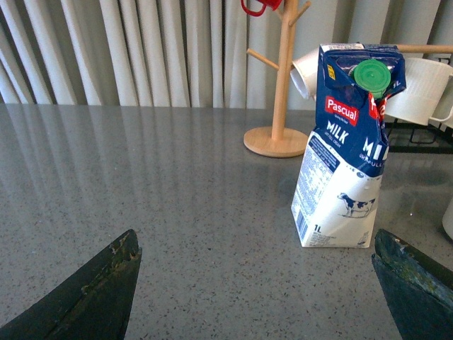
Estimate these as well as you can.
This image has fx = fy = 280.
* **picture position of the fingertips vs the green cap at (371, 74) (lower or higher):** lower
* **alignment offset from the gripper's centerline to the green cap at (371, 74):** right 0.110 meters; up 0.026 meters
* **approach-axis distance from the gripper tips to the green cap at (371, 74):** 0.161 meters
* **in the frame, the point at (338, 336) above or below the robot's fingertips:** below
